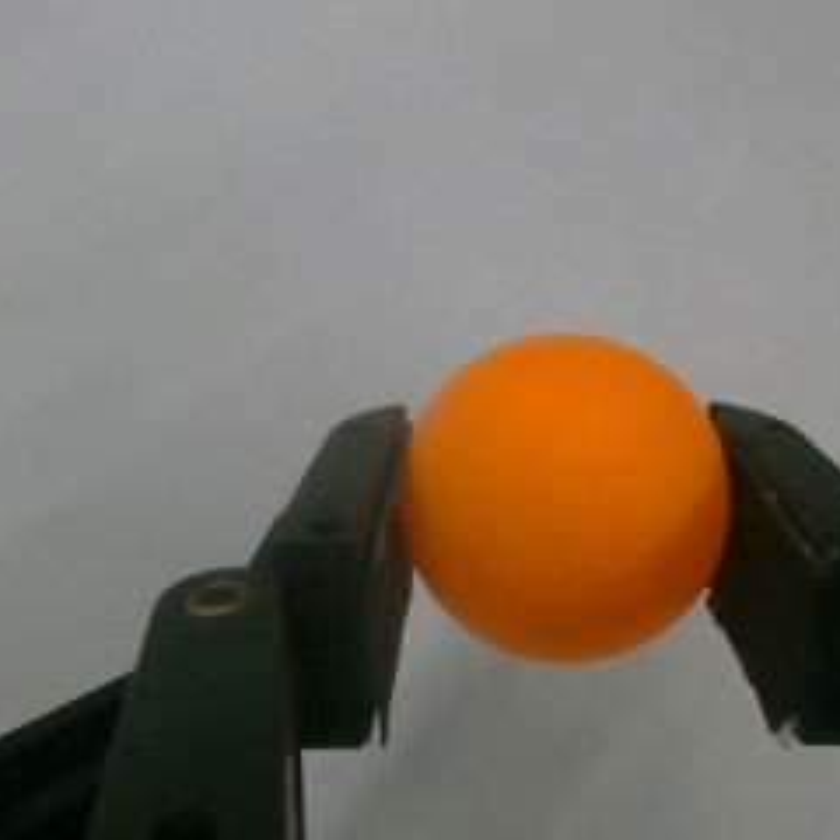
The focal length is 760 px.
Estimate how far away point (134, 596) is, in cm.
15.6
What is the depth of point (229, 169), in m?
0.213
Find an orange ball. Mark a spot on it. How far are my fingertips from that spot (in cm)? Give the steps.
Where the fingertips would meet: pixel (548, 470), depth ≈ 11.4 cm
Orange ball: pixel (568, 481), depth ≈ 7.0 cm
Ahead = object depth - fingertip depth = 7.0 - 11.4 = -4.4 cm
Right of the fingertips ≈ -0.2 cm
Down from the fingertips ≈ -0.2 cm
Total distance = √(ahead² + right² + down²) = √((-4.4)² + (-0.2)² + (-0.2)²) = 4.4 cm
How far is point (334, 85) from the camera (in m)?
0.237
